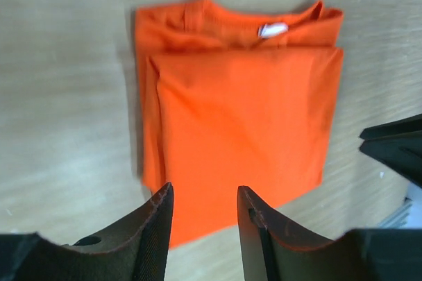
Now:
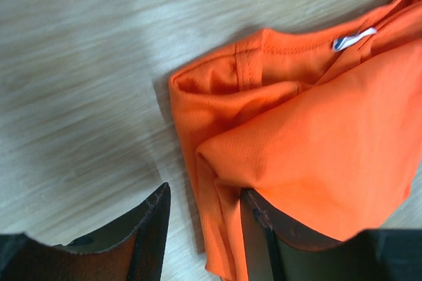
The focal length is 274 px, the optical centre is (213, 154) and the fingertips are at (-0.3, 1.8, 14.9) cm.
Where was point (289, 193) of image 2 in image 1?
[211, 114]
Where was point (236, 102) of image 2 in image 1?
[180, 36]
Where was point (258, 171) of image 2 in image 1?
[189, 83]
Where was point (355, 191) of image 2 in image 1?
[266, 141]
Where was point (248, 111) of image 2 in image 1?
[189, 48]
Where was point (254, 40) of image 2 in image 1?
[198, 3]
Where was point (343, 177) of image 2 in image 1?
[257, 123]
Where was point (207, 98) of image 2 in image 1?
[160, 27]
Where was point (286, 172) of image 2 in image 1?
[210, 93]
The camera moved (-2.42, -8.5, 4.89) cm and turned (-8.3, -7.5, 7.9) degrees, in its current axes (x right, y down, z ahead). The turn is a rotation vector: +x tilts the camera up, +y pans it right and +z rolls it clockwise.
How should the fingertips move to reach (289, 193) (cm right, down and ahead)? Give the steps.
In image 1: (211, 114)
Lens distortion: small
Without the rotation = (211, 114) rotated by (8.3, 7.5, -7.9) degrees = (239, 70)
Parallax in y = 70 - 193 = -123 px
Pixels from centre = 70 - 154 = -84 px
Depth = (focal length * move down - pixels from centre * move ahead) / parallax = (274 * (-8.5) - (-84) * 4.89) / (-123) = (-2329 - (-410.76)) / (-123) = -1918.24 / (-123) = 15.6 cm
Right of the camera = (x - centre x) * depth / focal length = (289 - 213) * 15.6 / 274 = 4.3 cm
Down from the camera = (y - centre y) * depth / focal length = (193 - 154) * 15.6 / 274 = 2.2 cm
Offset = (right, down, depth) - fingertips = (4.3, 2.2, 15.6) - (-0.3, 1.8, 14.9) = (4.6, 0.4, 0.7) cm
Between the fingers? maybe
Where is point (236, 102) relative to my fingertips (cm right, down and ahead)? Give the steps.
In image 1: (180, 36)
Lens distortion: small
Without the rotation = (180, 36) rotated by (8.3, 7.5, -7.9) degrees = (195, -9)
Parallax in y = -9 - 102 = -111 px
Pixels from centre = -9 - 154 = -163 px
Depth = (focal length * move down - pixels from centre * move ahead) / parallax = (274 * (-8.5) - (-163) * 4.89) / (-111) = (-2329 - (-797.07)) / (-111) = -1531.93 / (-111) = 13.8 cm
Right of the camera = (x - centre x) * depth / focal length = (236 - 213) * 13.8 / 274 = 1.2 cm
Down from the camera = (y - centre y) * depth / focal length = (102 - 154) * 13.8 / 274 = -2.6 cm
Offset = (right, down, depth) - fingertips = (1.2, -2.6, 13.8) - (-0.3, 1.8, 14.9) = (1.5, -4.4, -1.1) cm
Between the fingers? no
